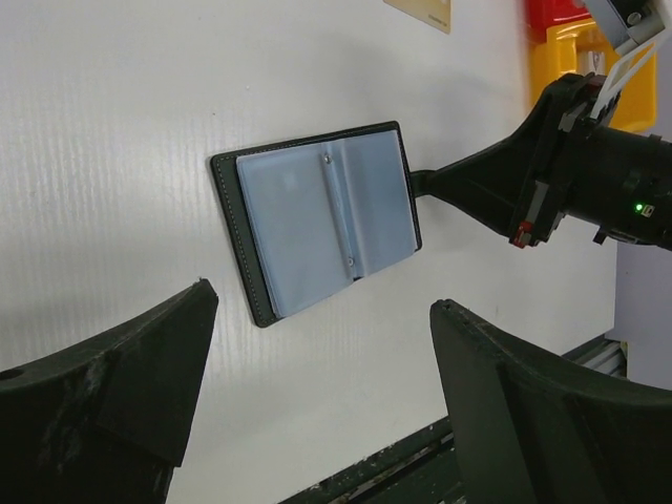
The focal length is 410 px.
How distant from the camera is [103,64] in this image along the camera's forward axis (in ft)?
0.62

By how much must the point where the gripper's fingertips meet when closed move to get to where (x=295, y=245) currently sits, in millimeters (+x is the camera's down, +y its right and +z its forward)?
(-26, -20, 104)

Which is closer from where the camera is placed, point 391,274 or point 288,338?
point 288,338

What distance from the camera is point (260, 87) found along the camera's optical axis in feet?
0.79

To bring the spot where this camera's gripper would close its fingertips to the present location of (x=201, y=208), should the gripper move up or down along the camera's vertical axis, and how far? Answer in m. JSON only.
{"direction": "up", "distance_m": 0.045}

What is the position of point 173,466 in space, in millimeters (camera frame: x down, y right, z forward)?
(59, -46, 114)

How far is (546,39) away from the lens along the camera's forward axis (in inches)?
16.77

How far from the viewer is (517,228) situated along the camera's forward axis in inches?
10.57

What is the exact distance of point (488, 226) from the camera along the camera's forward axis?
29.5 centimetres

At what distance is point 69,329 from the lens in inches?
7.28

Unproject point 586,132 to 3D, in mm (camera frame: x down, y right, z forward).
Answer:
(-67, 134, 220)

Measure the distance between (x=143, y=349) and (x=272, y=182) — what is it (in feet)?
0.52

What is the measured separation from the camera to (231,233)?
0.761 ft

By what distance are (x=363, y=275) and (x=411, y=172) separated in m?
0.10

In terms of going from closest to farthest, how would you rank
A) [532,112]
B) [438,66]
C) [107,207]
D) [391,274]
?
[107,207]
[532,112]
[391,274]
[438,66]

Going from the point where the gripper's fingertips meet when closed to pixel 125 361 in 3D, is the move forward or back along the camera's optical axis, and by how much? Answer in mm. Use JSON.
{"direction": "back", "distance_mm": 61}

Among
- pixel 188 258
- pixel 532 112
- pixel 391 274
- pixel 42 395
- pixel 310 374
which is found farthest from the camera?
pixel 391 274

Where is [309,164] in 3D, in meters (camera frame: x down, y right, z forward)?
(-0.058, -0.018, 0.256)

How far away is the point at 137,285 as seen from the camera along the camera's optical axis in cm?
20.3

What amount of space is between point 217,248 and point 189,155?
0.169 ft

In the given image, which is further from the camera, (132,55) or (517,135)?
(517,135)

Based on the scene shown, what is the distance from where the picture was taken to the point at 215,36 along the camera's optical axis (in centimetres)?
22.2

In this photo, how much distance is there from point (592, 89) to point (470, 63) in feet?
0.55

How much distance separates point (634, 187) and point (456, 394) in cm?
18.7

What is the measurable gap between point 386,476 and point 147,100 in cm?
31.9

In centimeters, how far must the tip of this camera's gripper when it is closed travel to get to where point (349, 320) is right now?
14.9
